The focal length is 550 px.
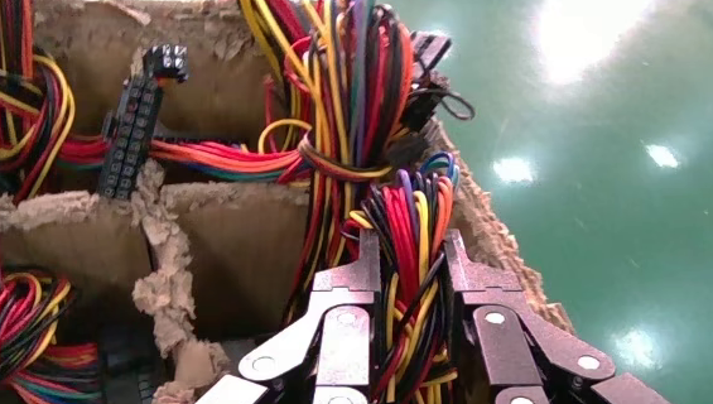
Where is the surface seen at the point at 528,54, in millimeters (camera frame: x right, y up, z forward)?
(732, 623, 2368)

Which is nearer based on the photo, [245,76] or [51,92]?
[51,92]

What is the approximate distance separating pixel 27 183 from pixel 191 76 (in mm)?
79

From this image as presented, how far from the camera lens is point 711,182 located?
2.028 metres

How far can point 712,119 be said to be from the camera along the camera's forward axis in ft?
7.622

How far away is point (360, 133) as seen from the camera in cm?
18.4

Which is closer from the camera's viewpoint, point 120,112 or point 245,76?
point 120,112

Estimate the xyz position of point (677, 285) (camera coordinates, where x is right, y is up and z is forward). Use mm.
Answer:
(997, -260, 1655)

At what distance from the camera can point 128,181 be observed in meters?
0.187

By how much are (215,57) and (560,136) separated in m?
1.975

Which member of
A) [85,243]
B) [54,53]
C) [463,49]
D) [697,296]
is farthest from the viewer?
[463,49]

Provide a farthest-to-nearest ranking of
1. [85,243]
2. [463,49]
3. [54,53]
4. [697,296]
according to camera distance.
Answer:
[463,49] > [697,296] > [54,53] > [85,243]

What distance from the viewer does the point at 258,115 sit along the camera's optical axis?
0.255 m

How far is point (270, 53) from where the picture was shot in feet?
0.787

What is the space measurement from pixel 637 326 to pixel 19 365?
5.480 ft

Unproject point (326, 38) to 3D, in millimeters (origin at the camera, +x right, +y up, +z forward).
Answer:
(-10, 53, 186)

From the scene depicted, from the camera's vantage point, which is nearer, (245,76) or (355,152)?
(355,152)

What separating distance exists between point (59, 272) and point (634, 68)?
2.717 m

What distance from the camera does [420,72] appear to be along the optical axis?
0.196 metres

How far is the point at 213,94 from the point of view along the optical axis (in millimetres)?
249

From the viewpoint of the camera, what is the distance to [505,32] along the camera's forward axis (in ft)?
8.019

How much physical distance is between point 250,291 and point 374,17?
11.8cm

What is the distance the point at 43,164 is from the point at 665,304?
176.7 centimetres
